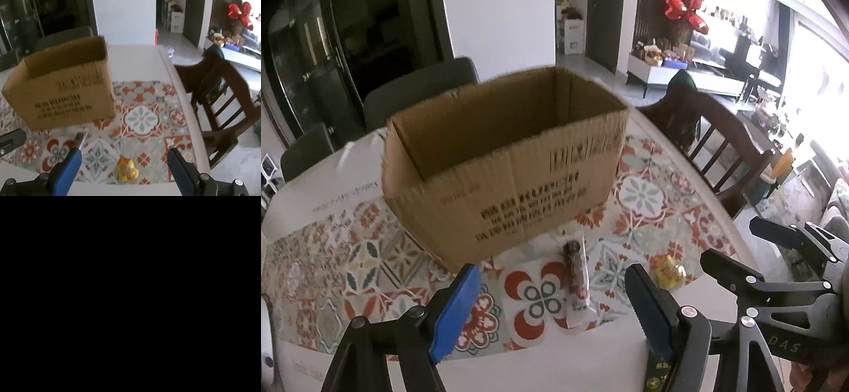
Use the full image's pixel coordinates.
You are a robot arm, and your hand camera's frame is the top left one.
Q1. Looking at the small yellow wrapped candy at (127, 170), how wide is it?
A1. 0.036 m

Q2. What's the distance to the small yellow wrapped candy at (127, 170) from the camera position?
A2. 0.214 m

